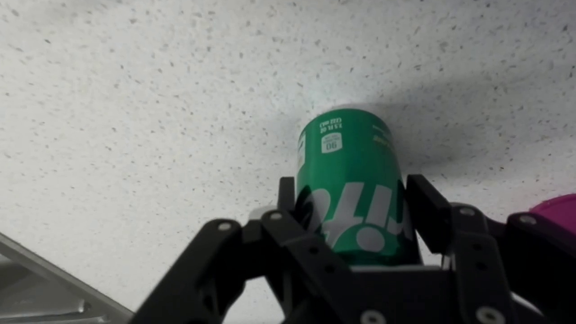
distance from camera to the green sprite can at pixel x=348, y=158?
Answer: Approximately 15.5 centimetres
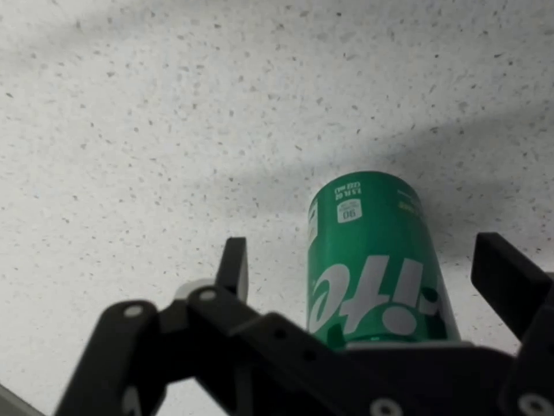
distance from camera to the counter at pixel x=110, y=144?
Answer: Approximately 21.4 centimetres
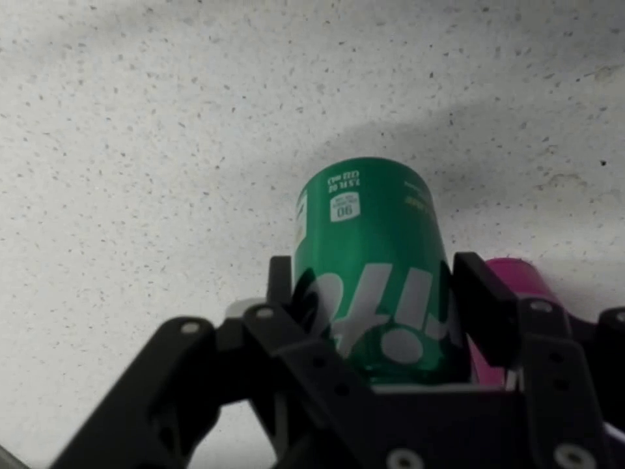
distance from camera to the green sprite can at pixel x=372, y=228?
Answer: Approximately 16.0 centimetres
